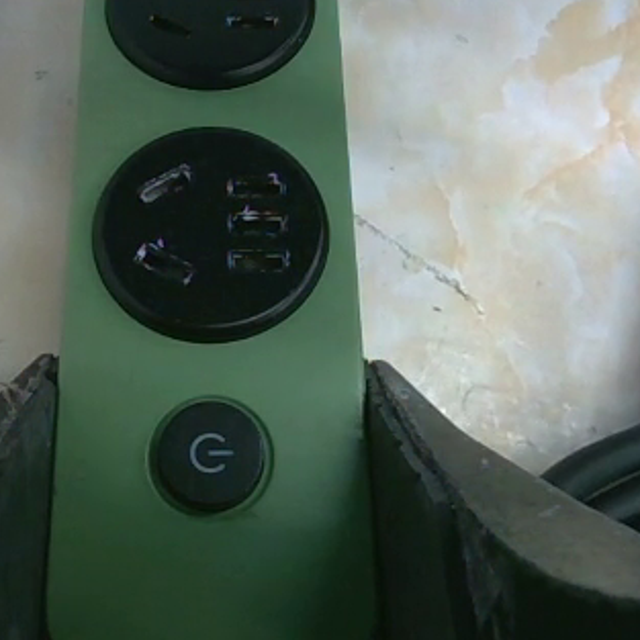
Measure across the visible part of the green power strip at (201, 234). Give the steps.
Physical span ≈ 4.4 cm
Opposite edges: (70, 234), (352, 234)
Apparent span = 352 - 70 = 282 px
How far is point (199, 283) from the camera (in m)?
0.132
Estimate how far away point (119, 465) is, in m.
0.123
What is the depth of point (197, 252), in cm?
13.4
